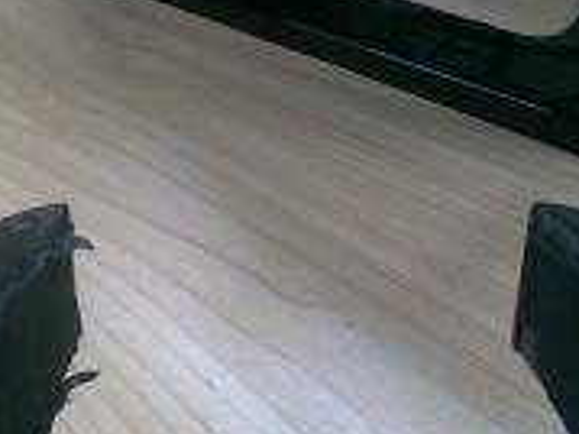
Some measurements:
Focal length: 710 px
what depth is the surface at (127, 59) at
Reply in plain English.
27.2 centimetres, roughly.
what depth is the surface at (218, 254) at
Reply in plain English.
About 21.3 centimetres.
Between the surface at (444, 348) and the surface at (305, 225), how far is it? Reply in plain English.
About 5.5 centimetres.
Given the surface at (312, 30) and the surface at (444, 348), return the one closer to the camera. Reply in plain English.
That's the surface at (444, 348).
